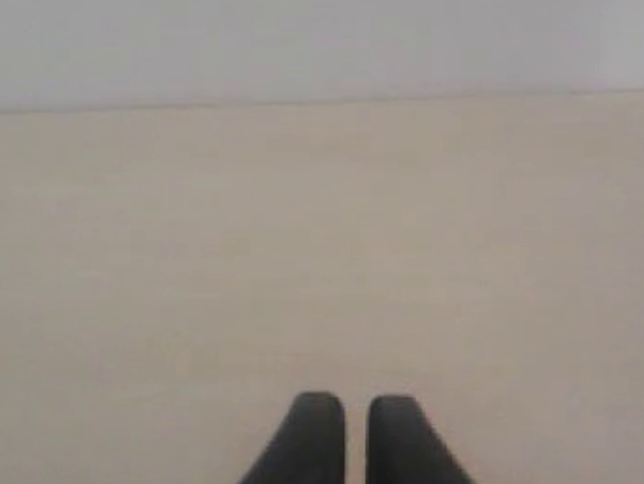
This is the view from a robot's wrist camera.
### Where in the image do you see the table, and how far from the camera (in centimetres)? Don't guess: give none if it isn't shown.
column 522, row 270, 48.0 cm

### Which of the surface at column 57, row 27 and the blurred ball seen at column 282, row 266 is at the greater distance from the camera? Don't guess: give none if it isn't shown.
none

